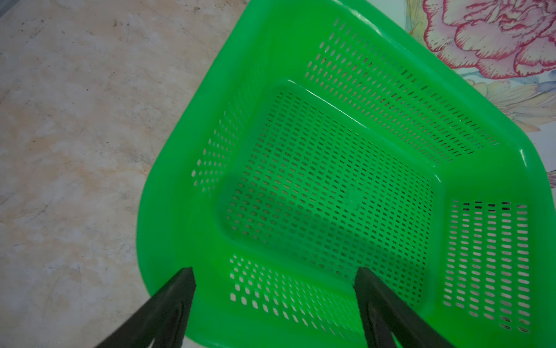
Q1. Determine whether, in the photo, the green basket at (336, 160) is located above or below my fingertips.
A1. above

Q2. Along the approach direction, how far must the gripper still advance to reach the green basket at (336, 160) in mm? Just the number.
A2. 159

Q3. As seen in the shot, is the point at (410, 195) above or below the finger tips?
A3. above

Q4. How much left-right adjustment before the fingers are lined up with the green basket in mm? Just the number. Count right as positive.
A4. 76

